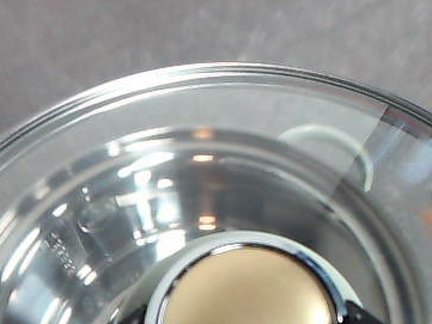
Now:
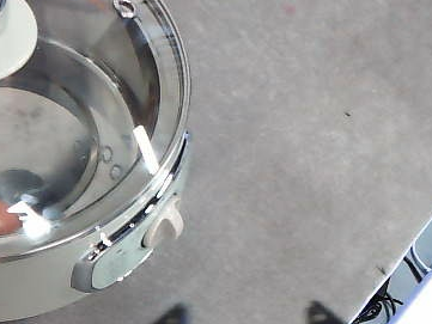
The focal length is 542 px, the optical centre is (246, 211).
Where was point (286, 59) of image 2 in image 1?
out of view
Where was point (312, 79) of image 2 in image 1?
out of view
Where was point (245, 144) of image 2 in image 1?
out of view
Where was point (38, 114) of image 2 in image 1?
hidden
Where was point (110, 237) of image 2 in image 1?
out of view
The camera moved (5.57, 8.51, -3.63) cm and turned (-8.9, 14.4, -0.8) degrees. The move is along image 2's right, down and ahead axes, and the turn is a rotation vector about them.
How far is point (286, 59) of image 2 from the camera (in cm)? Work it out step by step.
Match in image 1: out of view, so can't triangulate
Depth ~ 53.9 cm
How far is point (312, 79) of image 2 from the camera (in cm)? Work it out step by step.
Match in image 1: out of view, so can't triangulate
Depth ~ 53.7 cm
